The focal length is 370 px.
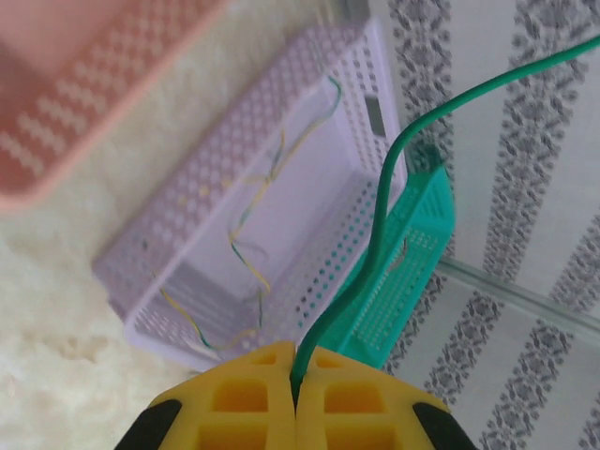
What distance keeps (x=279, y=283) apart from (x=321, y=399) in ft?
1.43

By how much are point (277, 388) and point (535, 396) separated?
0.87m

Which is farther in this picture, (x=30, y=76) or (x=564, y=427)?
(x=564, y=427)

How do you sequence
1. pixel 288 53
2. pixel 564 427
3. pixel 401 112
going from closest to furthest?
1. pixel 288 53
2. pixel 401 112
3. pixel 564 427

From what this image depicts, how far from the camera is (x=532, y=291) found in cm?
78.5

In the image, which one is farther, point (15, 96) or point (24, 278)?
point (24, 278)

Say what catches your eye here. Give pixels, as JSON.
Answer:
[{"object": "green cable", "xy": [382, 196]}]

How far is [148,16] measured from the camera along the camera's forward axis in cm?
22.4

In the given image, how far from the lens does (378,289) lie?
754 mm

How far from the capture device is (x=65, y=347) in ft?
1.00

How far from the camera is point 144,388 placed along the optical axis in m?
0.40

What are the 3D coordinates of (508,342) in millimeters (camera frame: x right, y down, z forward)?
(461, 246, 783)

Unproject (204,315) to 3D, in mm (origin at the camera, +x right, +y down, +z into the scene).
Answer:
(-102, 100, 424)

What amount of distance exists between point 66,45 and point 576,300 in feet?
2.90

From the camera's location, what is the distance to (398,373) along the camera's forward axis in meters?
0.83

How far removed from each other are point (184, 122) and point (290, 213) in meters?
0.20

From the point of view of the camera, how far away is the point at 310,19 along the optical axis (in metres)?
0.38

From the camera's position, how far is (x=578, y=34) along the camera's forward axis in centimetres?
33.0
